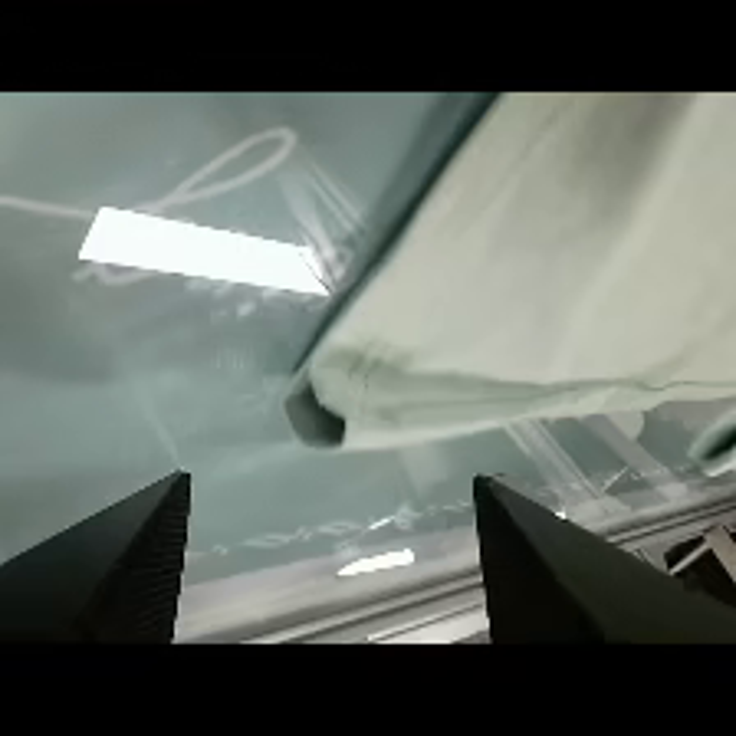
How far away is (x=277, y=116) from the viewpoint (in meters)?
0.153

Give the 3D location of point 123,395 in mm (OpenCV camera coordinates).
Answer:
(-53, 4, 190)

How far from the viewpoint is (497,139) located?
0.187 meters

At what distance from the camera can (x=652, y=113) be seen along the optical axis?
0.205 m

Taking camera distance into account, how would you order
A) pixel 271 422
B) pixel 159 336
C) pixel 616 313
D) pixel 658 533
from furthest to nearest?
pixel 658 533 > pixel 616 313 > pixel 271 422 > pixel 159 336

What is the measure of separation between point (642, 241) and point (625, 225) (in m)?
0.017

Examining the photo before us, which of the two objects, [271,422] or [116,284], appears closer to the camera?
[116,284]

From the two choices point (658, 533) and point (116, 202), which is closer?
point (116, 202)

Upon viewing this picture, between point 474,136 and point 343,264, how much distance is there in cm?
4.3

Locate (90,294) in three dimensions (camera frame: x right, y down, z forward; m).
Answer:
(-0.052, -0.018, 0.162)

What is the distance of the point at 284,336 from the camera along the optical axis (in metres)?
0.205

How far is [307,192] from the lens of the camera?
171mm

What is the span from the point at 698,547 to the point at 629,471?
12.19 inches

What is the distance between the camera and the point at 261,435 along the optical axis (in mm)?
234

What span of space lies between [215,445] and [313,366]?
1.47 inches

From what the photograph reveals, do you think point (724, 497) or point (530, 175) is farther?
point (724, 497)

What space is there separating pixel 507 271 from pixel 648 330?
0.110m

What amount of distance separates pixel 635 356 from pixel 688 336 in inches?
1.18

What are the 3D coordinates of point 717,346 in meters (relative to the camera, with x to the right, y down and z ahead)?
(0.174, -0.016, 0.365)

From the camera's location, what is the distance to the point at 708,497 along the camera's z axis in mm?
625

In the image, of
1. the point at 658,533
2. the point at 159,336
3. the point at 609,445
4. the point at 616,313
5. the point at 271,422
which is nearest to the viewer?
the point at 159,336

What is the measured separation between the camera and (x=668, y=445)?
45.0cm

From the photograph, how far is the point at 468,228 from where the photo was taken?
0.206 m
